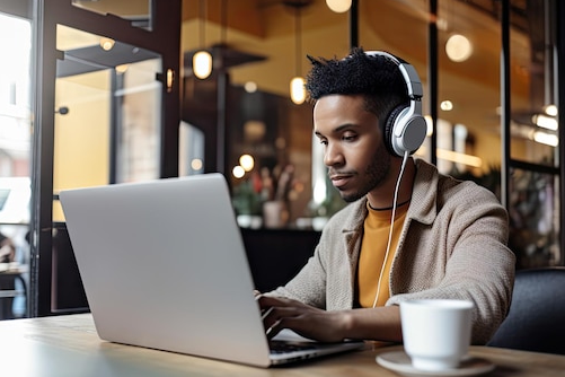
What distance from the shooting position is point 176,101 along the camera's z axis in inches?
114

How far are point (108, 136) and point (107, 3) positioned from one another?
3.50ft

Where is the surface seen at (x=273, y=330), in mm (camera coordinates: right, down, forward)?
(-13, 209, 1062)

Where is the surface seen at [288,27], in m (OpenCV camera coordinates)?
(0.06, -1.71, 7.67)

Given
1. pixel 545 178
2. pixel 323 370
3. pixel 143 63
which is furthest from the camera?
pixel 545 178

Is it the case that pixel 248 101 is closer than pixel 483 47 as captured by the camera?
No

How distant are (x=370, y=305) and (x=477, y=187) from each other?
333 mm

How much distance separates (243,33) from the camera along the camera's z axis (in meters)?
7.60

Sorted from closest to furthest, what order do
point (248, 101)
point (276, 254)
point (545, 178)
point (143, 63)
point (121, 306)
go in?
1. point (121, 306)
2. point (143, 63)
3. point (545, 178)
4. point (276, 254)
5. point (248, 101)

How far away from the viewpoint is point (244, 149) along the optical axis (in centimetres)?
958

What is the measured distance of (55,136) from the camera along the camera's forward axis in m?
2.42

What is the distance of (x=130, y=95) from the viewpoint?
3.00m

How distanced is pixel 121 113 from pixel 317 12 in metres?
4.27

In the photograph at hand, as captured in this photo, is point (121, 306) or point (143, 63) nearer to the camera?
point (121, 306)

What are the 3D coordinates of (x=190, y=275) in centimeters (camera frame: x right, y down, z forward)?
(-13, 12, 98)

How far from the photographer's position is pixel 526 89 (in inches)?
186

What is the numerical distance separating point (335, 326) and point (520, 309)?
0.62 metres

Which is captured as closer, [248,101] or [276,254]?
[276,254]

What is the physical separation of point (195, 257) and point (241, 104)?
8645 mm

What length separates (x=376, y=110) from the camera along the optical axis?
4.95 ft

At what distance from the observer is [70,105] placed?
2.67 meters

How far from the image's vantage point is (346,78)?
1.51 metres

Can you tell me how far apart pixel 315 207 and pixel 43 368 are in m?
6.85
